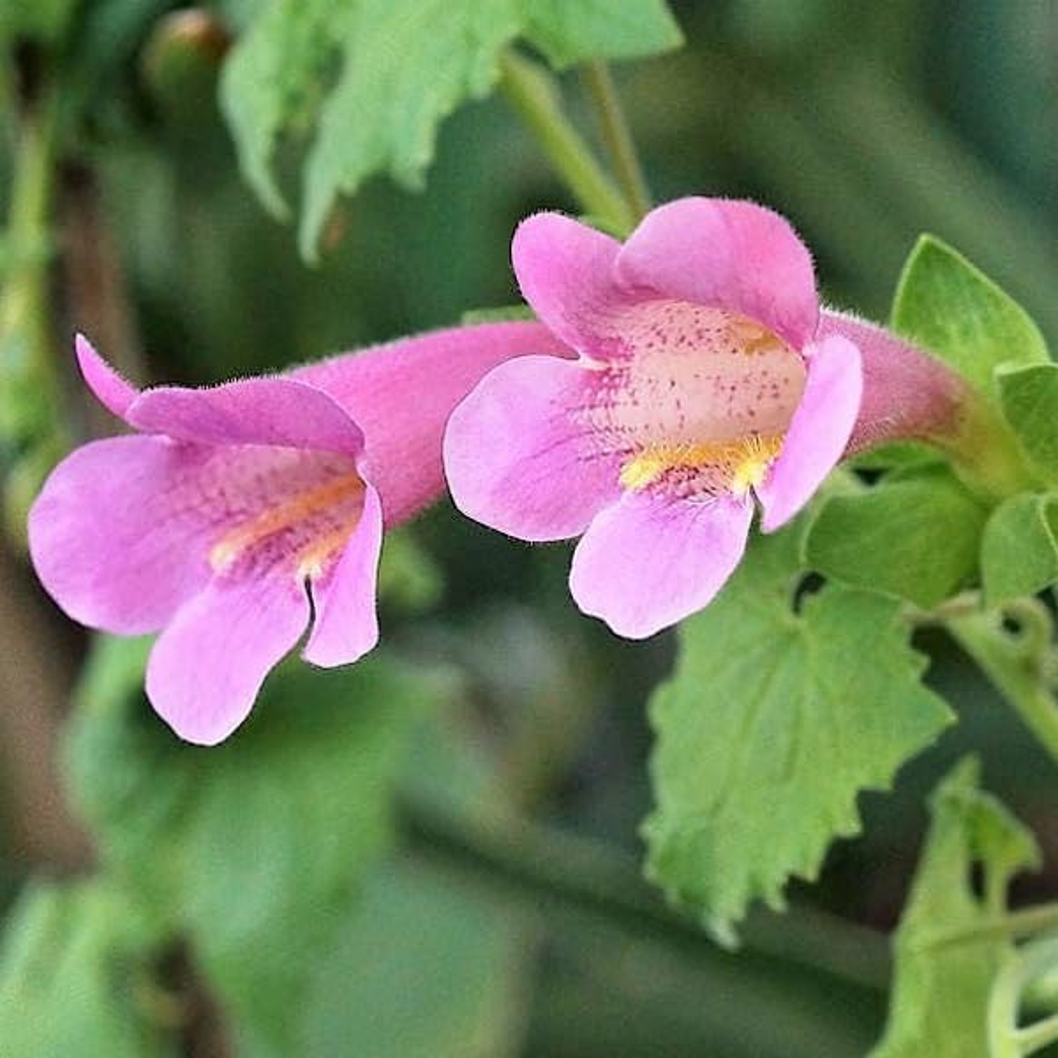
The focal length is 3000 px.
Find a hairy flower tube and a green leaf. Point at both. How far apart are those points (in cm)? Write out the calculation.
Hairy flower tube: pixel (253, 514), depth ~ 28.9 cm
Green leaf: pixel (776, 732), depth ~ 31.5 cm
Difference across the image ~ 5.7 cm
Depth difference = 31.5 - 28.9 = 2.6 cm
Straight-line distance = sqrt(difference across the image**2 + depth difference**2) = sqrt(5.7**2 + 2.6**2) = 6.3 cm
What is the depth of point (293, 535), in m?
0.29
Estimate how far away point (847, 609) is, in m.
0.31
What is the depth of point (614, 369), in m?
0.27
